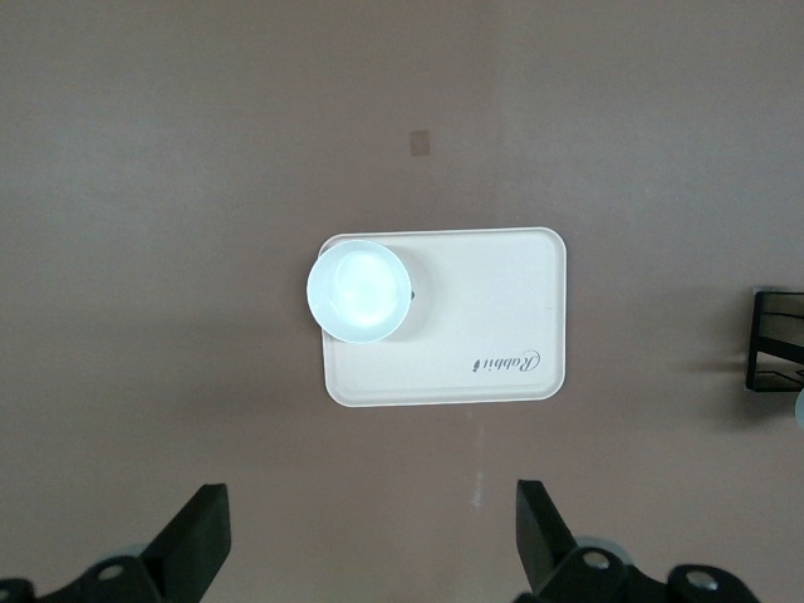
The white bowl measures twelve centimetres across.
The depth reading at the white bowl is fifty-nine centimetres.
